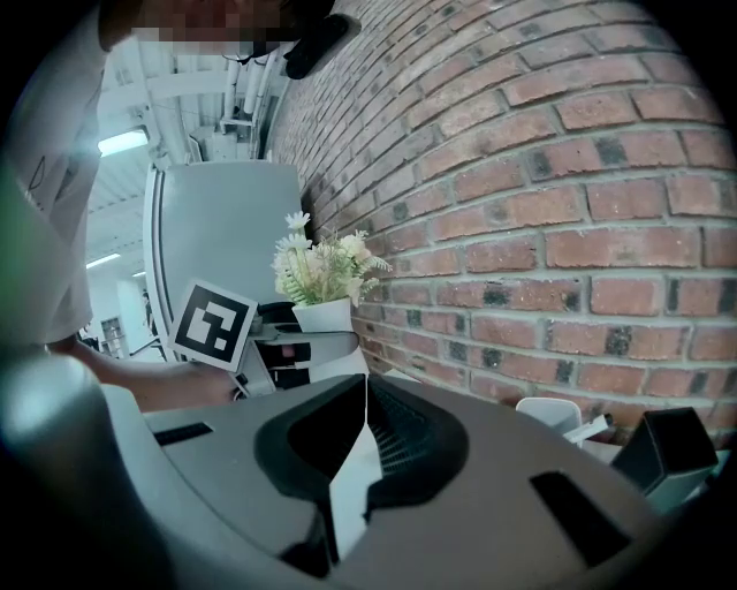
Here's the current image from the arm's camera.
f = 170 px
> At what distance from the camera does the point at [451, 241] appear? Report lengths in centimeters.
27.4cm
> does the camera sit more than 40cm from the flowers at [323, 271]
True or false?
false
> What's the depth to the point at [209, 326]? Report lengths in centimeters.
10.8cm
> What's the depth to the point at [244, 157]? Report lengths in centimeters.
143.6cm
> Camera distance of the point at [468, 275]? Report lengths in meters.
0.265m
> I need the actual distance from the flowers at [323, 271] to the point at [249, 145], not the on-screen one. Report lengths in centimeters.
222.3cm
